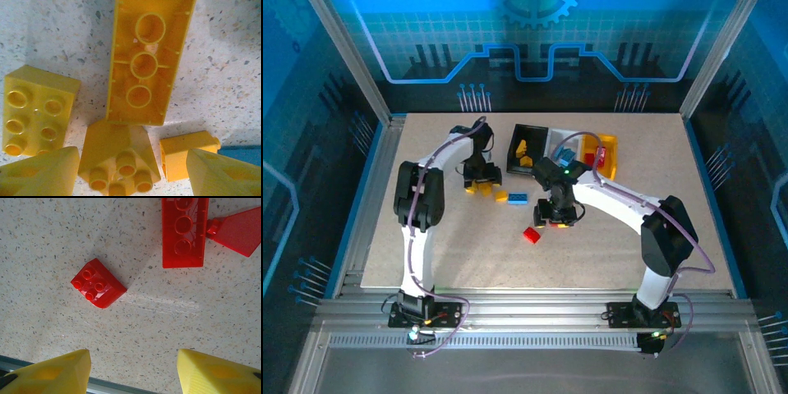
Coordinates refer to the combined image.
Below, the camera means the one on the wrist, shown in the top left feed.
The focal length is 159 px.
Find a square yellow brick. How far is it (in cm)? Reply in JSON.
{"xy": [38, 110], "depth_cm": 8.0}
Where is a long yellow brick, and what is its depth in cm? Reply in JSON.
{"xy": [149, 61], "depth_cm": 7.6}
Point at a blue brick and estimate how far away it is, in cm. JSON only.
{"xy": [240, 154], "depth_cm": 12.6}
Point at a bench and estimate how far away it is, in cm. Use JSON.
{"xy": [228, 73], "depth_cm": 10.3}
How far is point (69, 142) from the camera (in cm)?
11.5
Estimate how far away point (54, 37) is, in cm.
8.3
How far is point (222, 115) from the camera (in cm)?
11.8
